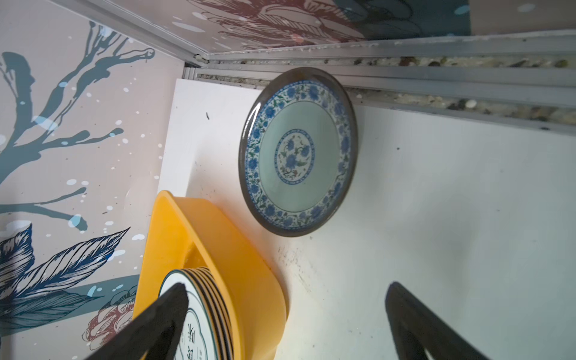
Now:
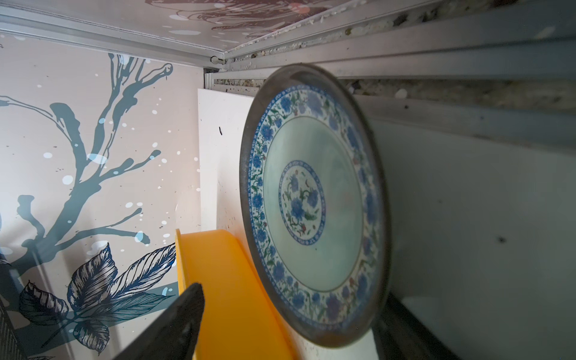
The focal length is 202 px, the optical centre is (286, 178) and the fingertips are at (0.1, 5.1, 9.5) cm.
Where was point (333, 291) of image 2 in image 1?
[316, 204]
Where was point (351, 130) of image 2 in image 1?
[337, 105]
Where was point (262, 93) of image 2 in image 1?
[273, 82]
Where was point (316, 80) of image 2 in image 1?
[321, 77]
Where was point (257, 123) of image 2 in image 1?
[264, 104]
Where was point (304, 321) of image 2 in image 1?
[294, 229]
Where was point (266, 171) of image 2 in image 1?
[264, 140]
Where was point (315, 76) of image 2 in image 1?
[321, 75]
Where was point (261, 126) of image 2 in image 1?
[266, 107]
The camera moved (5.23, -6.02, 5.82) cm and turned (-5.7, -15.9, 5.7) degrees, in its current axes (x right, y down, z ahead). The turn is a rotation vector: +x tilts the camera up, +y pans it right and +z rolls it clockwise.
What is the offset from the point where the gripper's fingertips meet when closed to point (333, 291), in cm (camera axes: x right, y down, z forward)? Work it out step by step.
In image 1: (316, 204)
Lens distortion: small
With the camera's turn undone = (316, 204) rotated by (5.7, 15.9, -5.7) degrees = (379, 179)
Shift in y = 179 - 291 = -112 px
Pixels from centre = 179 - 178 = 1 px
Depth = (focal length × move down - pixels from centre × move ahead) / shift = (202 × (-6.02) - 1 × 5.82) / (-112) = (-1216.04 - 5.82) / (-112) = -1221.86 / (-112) = 10.9 cm
Right of the camera ≈ 2.6 cm
Down from the camera ≈ 5.7 cm
From the fingertips = (right, down, depth) - fingertips = (2.6, 5.7, 10.9) - (0.1, 5.1, 9.5) = (2.5, 0.6, 1.4) cm
Between the fingers? maybe
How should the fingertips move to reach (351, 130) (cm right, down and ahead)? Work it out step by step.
In image 1: (337, 105)
Lens distortion: small, but non-square pixels can throw off triangulation
Estimated depth ≈ 9.0 cm
Right of the camera = (x - centre x) × depth / focal length = (351 - 286) × 9.0 / 202 = 2.9 cm
Down from the camera = (y - centre y) × depth / focal length = (130 - 178) × 9.0 / 202 = -2.1 cm
From the fingertips = (right, down, depth) - fingertips = (2.9, -2.1, 9.0) - (0.1, 5.1, 9.5) = (2.8, -7.2, -0.5) cm
Between the fingers? no
